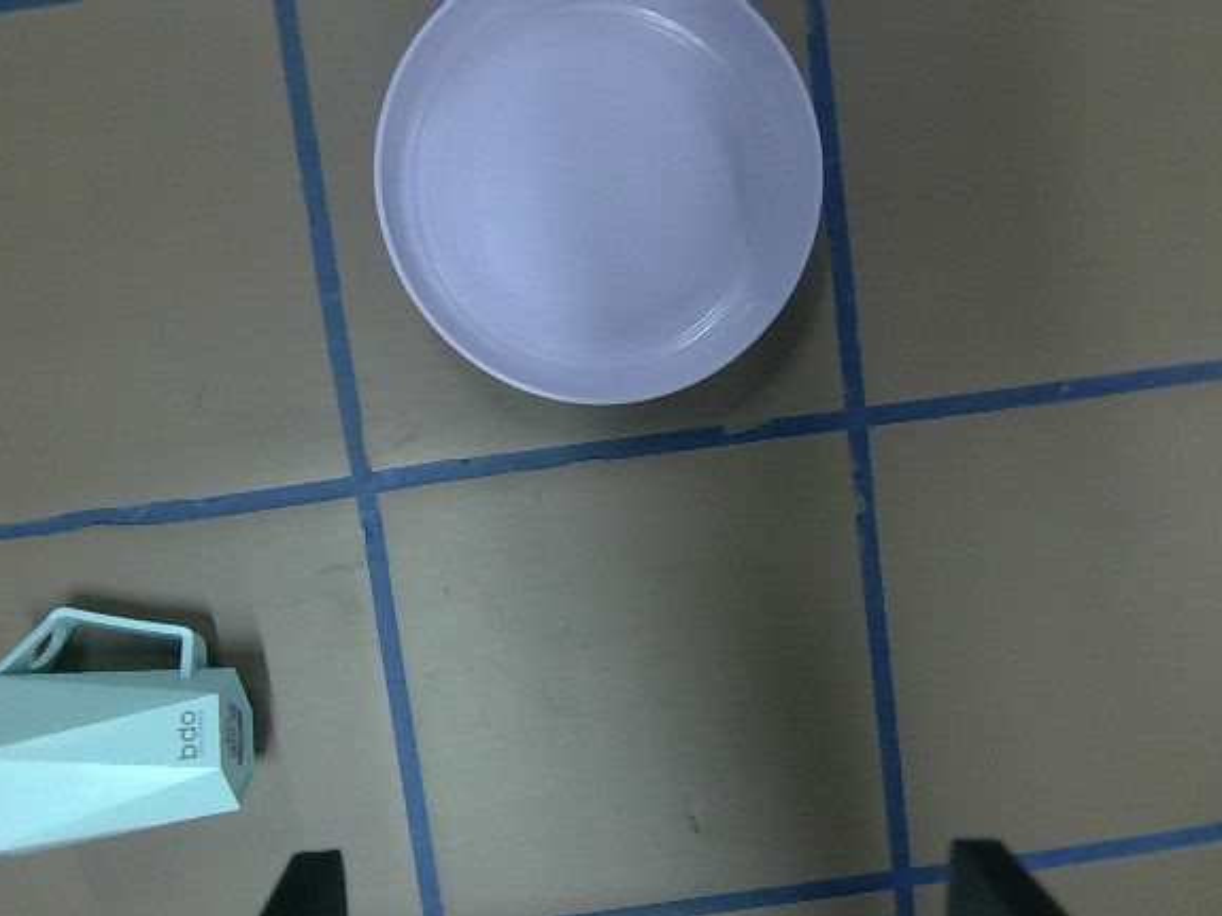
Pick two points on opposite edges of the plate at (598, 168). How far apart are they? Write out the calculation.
Actual span ≈ 19.8 cm
Edges: (377, 201), (819, 201)
Span in pixels = 819 − 377 = 442 px
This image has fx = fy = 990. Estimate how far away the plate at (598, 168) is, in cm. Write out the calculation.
Distance from the camera = focal length × actual span ÷ span in pixels = 990 × 19.8 ÷ 442 = 44.3 cm
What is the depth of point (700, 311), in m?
0.461
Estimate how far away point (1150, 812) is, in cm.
50.8
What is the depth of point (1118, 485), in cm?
48.5
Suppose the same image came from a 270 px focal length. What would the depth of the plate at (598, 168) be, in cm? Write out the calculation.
Distance from the camera = focal length × actual span ÷ span in pixels = 270 × 19.8 ÷ 442 = 12.1 cm
